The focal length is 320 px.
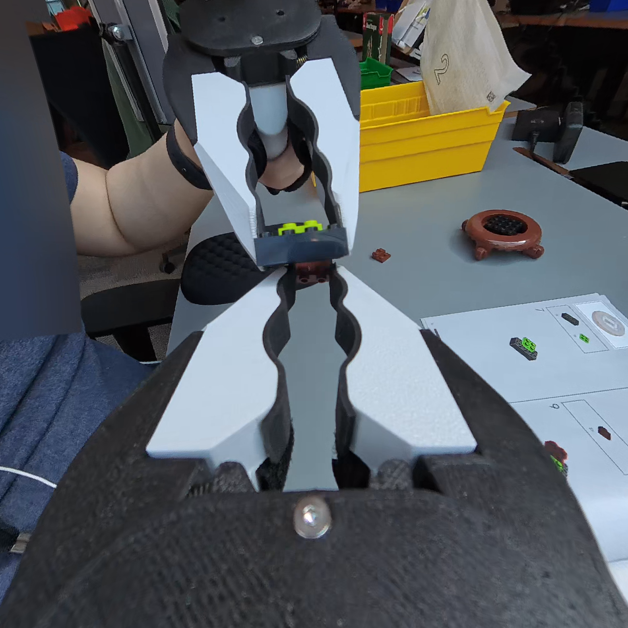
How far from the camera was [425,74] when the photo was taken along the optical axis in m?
0.537

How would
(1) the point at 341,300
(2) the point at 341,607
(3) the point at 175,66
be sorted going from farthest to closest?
(3) the point at 175,66
(1) the point at 341,300
(2) the point at 341,607

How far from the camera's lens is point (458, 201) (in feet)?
1.504

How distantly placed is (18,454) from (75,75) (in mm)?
1302

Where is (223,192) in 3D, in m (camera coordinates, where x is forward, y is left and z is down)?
(0.136, 0.040, -0.054)

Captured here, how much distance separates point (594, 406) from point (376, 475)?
0.267 m

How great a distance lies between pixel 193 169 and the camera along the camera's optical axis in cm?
28.4

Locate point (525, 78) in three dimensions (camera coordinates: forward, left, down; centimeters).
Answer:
(38.0, -26.5, -29.8)

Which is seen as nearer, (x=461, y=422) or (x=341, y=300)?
(x=461, y=422)

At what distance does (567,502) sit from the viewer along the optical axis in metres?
0.057

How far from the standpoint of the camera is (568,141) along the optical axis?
0.474 meters

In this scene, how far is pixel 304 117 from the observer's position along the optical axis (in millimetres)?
150

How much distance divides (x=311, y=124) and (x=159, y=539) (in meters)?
0.160

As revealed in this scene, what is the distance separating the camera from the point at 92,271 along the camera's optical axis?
1.690 m

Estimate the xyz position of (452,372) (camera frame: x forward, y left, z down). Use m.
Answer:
(0.082, -0.035, 0.014)

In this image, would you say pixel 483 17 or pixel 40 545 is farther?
pixel 483 17

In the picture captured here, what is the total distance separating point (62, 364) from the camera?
250 millimetres

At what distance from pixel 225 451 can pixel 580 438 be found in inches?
10.22

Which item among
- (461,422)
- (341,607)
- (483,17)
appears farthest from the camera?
(483,17)

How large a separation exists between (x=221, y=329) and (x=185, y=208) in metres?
0.284

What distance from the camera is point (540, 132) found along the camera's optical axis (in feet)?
1.813

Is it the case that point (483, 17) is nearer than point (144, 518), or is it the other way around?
point (144, 518)

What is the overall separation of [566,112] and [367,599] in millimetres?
742
